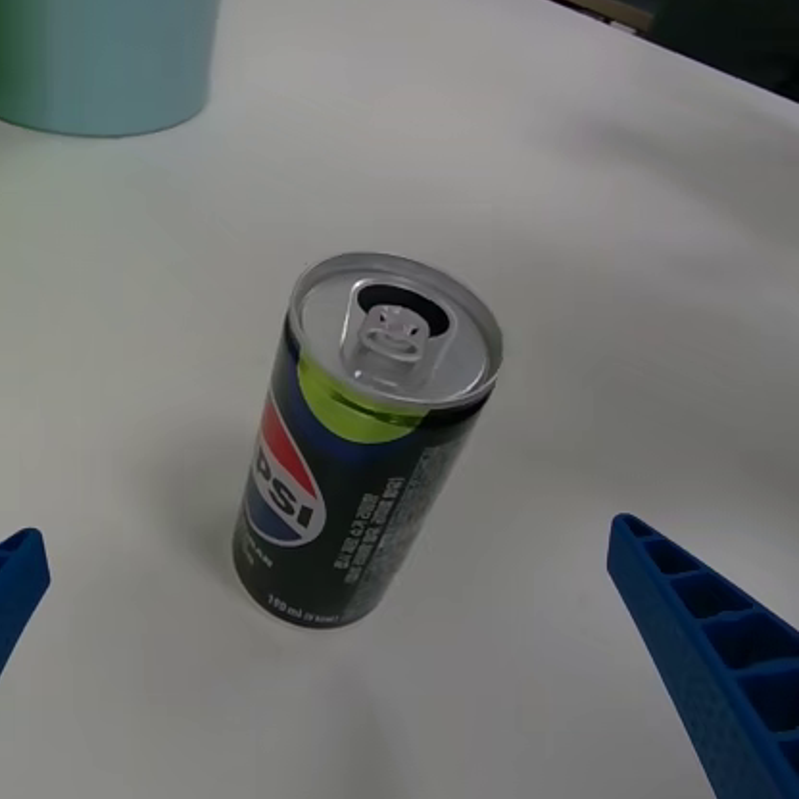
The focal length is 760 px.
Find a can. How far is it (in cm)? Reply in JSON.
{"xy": [365, 442], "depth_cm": 16.8}
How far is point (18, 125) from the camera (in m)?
0.393
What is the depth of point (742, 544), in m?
0.281
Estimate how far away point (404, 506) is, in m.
0.185
